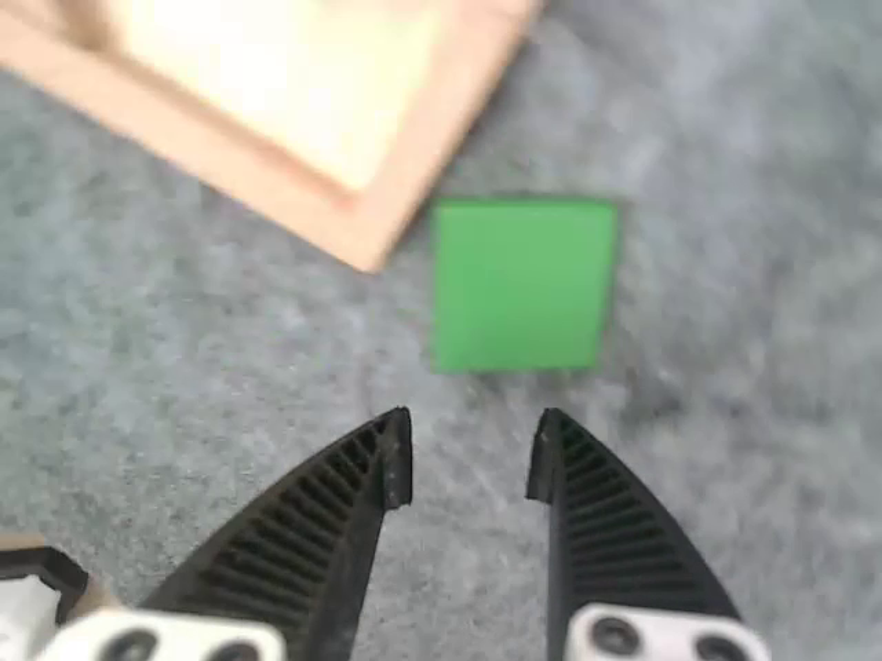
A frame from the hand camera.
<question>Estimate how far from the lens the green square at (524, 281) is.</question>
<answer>126 millimetres</answer>
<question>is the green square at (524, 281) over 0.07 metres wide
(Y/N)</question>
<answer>N</answer>
